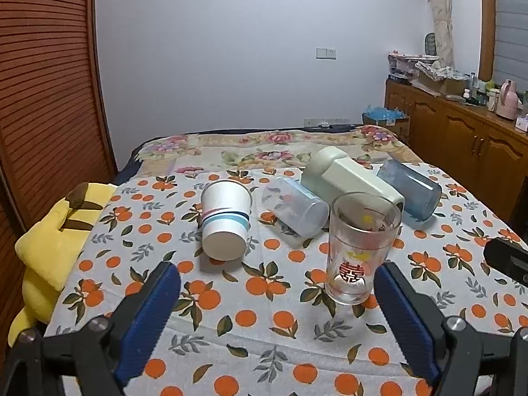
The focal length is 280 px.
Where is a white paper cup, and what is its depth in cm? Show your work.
Location: (225, 198)
Edge pixels: (202, 220), (249, 220)
Size in the image = 249 - 202 = 47 px
Physical size ≈ 5.6 cm
Distance = focal length × physical size / size in the image = 280 × 5.6 / 47 = 33.4 cm
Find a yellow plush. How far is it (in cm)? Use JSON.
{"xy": [50, 246], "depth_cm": 40.4}
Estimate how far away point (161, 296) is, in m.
0.094
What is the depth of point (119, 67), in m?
1.824
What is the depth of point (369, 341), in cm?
23.1
